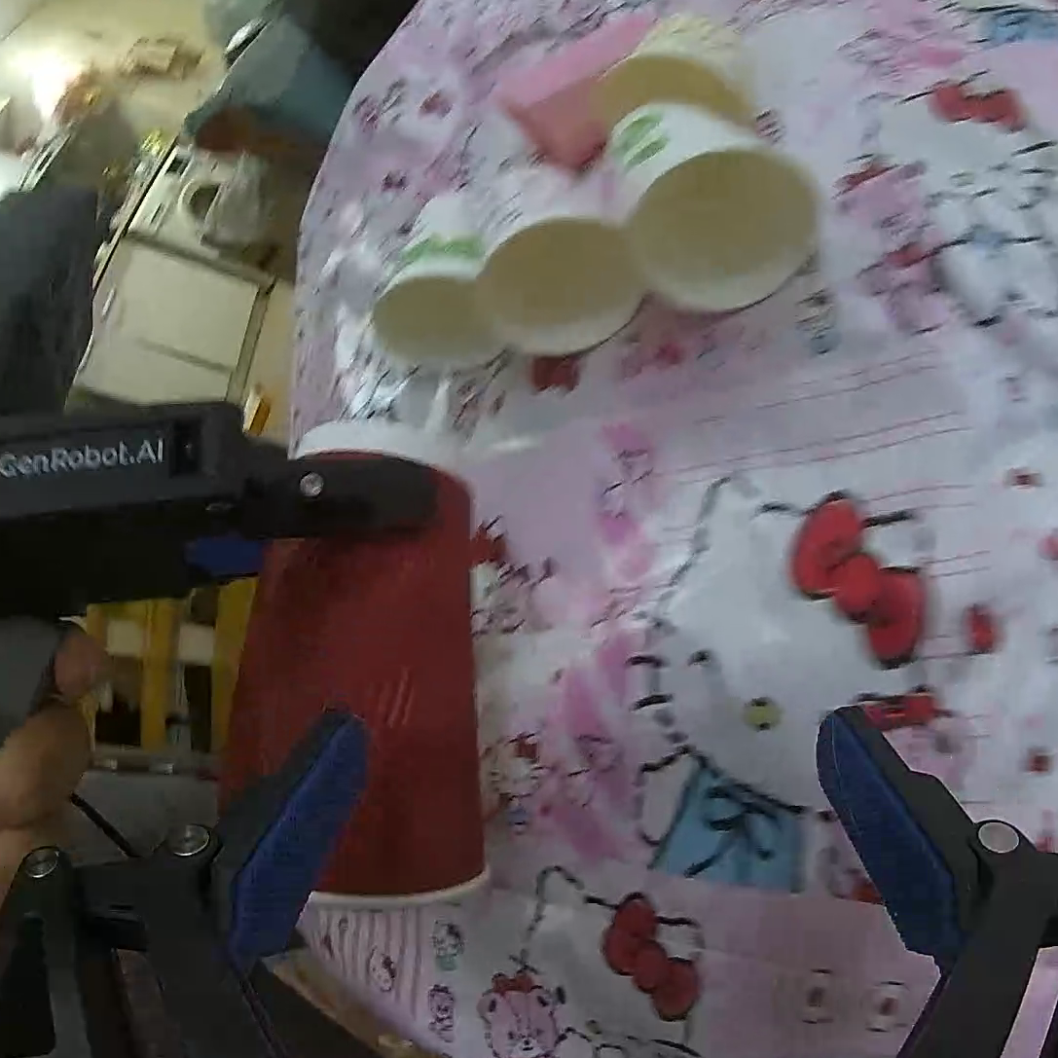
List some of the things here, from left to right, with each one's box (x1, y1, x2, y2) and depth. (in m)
1. white cabinet: [76, 239, 265, 403]; 1.931 m
2. white paper cup: [371, 193, 501, 366]; 0.267 m
3. white paper cup: [479, 165, 645, 355]; 0.221 m
4. pink box: [493, 13, 657, 169]; 0.245 m
5. white paper cup: [594, 14, 756, 128]; 0.180 m
6. white paper cup: [607, 104, 820, 311]; 0.180 m

